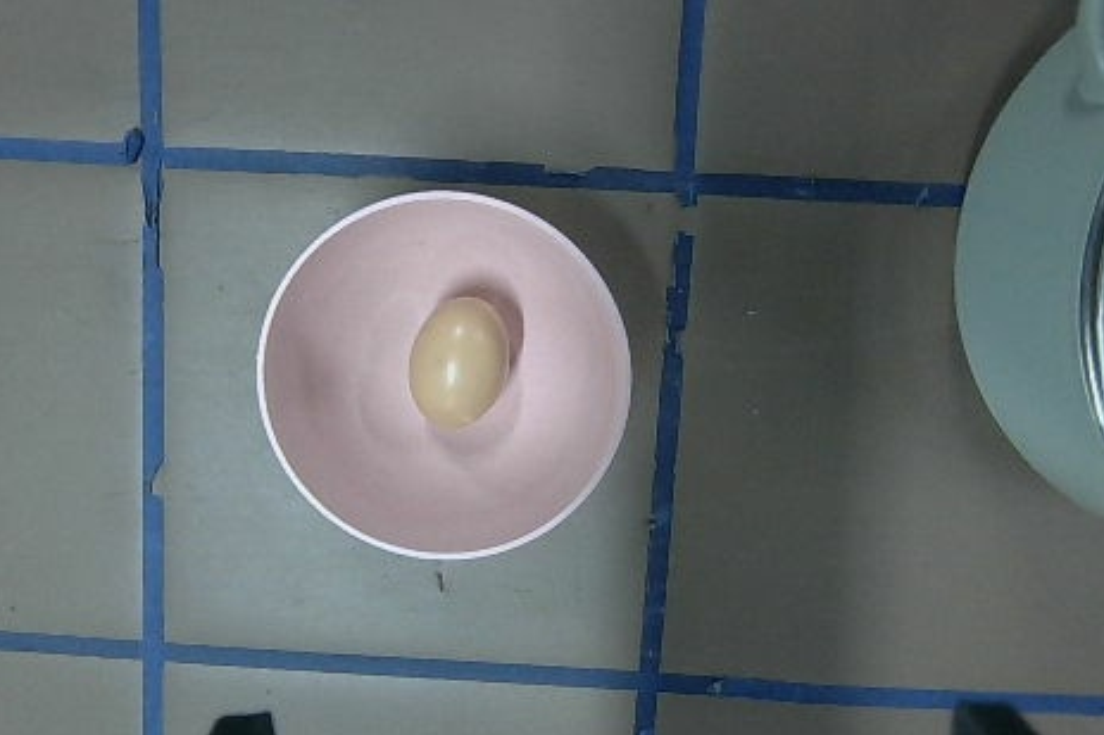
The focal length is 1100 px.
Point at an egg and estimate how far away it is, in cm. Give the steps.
Location: (460, 362)
Edge pixels: (460, 298), (460, 429)
Apparent span = 429 - 298 = 131 px
True span ≈ 5.7 cm
Depth = focal length · true span / apparent span = 1100 · 5.7 / 131 = 47.9 cm
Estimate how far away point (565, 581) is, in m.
0.522
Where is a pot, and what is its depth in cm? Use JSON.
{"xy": [1038, 317], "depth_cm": 39.7}
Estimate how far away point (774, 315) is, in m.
0.498
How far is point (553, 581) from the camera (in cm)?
52.2
